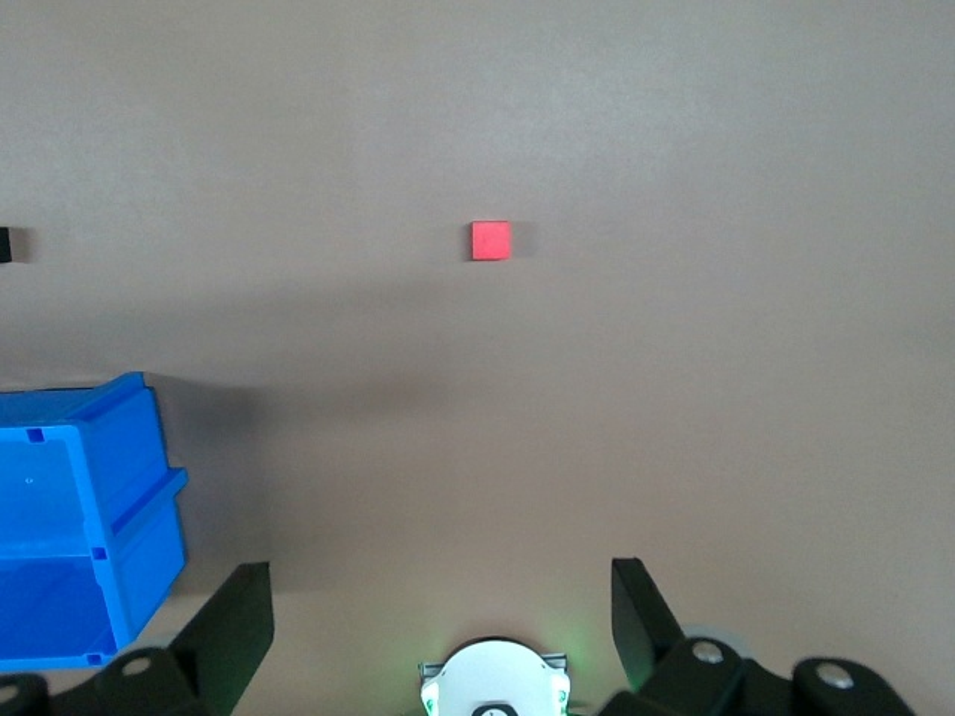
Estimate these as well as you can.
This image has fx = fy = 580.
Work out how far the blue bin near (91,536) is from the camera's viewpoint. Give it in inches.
about 19.8 in
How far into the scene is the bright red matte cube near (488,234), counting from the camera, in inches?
about 21.7 in
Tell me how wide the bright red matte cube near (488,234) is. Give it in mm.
about 36 mm
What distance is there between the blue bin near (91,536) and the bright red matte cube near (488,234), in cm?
about 44.7 cm
